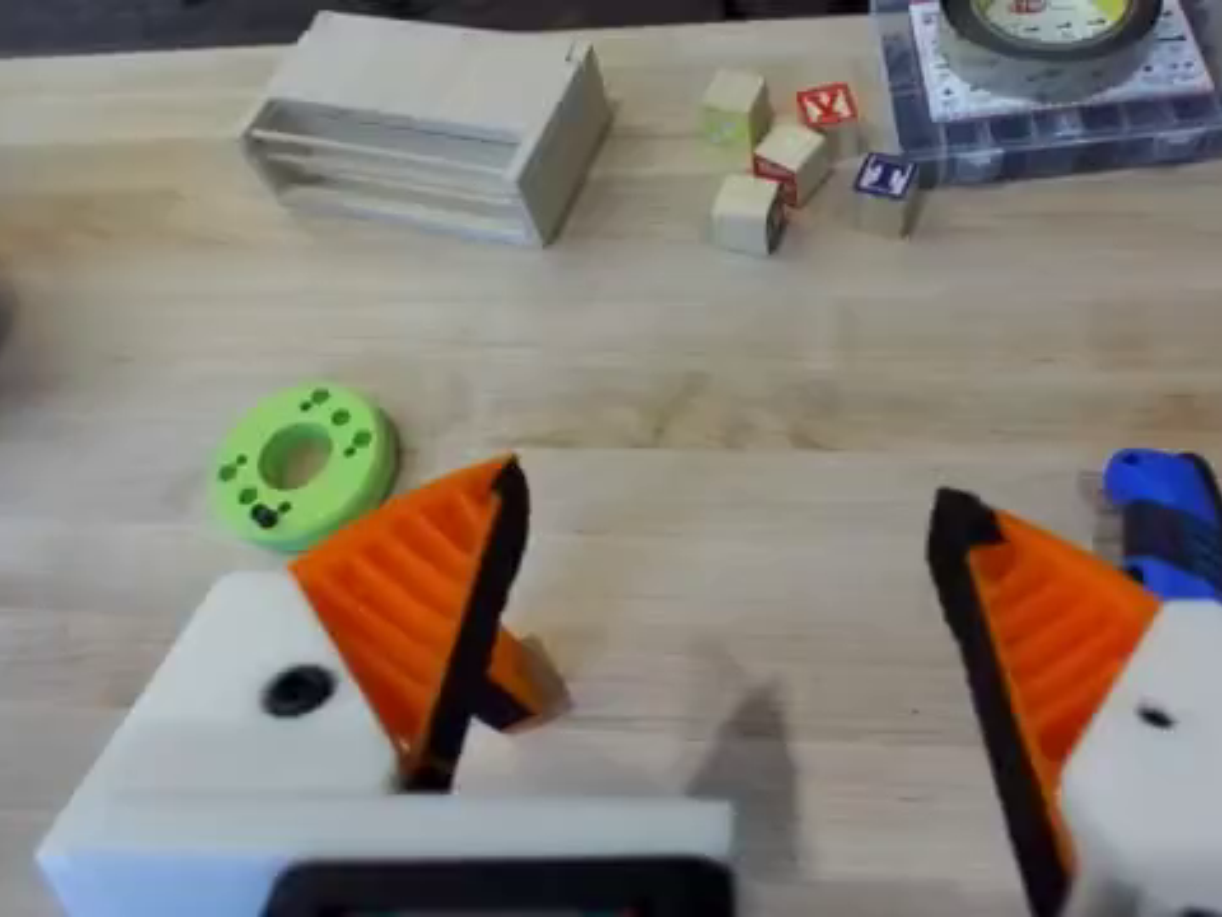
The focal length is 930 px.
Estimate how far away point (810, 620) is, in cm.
41.3
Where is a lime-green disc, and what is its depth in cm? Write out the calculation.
Pixel: (306, 462)
Edges: (220, 515), (383, 414)
Apparent size = √((383 - 220)² + (515 - 414)²) = 192 px
Actual size ≈ 8.9 cm
Distance from the camera = focal length × actual size / apparent size = 930 × 8.9 / 192 = 43.1 cm
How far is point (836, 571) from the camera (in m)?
0.422
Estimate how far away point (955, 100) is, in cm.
50.3
